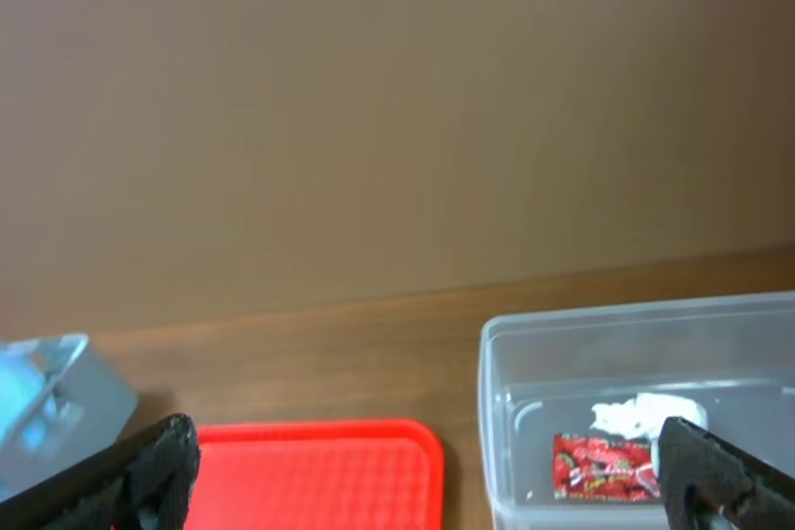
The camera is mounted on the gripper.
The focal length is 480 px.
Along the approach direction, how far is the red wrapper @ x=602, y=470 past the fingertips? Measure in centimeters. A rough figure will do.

21 cm

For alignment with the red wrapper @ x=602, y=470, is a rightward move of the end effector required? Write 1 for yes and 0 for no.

1

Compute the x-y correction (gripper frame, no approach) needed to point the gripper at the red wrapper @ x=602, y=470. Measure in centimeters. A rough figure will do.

14 cm to the right and 24 cm down

